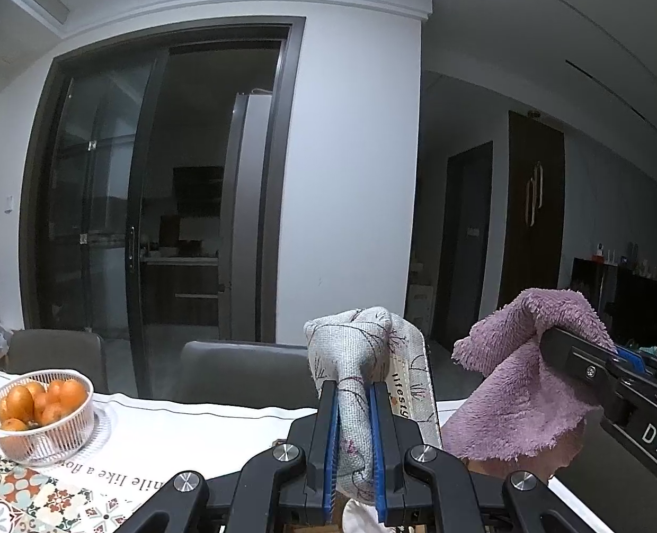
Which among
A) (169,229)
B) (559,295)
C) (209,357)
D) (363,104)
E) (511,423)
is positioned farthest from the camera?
(169,229)

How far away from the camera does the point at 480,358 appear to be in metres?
0.187

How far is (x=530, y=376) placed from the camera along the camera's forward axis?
155 mm

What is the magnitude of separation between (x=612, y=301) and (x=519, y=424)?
3.651 m

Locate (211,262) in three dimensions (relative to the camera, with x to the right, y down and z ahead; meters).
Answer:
(-1.205, -0.066, 3.223)

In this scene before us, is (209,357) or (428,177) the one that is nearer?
(209,357)

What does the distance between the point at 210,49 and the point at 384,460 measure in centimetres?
195.8

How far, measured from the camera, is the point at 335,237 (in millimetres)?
1418

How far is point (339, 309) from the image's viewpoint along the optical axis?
1.452 metres

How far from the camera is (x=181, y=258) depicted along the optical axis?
3287 mm

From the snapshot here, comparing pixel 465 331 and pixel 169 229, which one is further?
pixel 169 229

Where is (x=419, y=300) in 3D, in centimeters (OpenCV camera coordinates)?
(102.8, 37.8, 356.1)

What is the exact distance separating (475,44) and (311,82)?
5.049 ft

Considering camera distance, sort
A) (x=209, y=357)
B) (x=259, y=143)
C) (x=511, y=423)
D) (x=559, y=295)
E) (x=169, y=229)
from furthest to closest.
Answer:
(x=169, y=229) → (x=259, y=143) → (x=209, y=357) → (x=511, y=423) → (x=559, y=295)

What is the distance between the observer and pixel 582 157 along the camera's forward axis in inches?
91.33

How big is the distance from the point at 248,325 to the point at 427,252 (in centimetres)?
274.9

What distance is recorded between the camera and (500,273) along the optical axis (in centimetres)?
236.2

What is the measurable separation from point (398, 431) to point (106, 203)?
1800 mm

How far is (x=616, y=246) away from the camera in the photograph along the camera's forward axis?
7.972 ft

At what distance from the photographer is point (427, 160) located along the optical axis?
360.7 cm

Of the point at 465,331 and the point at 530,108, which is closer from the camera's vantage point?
the point at 530,108

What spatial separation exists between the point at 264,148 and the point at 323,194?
0.392 metres

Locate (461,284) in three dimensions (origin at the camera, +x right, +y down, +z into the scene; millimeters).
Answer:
(1324, 159, 3060)
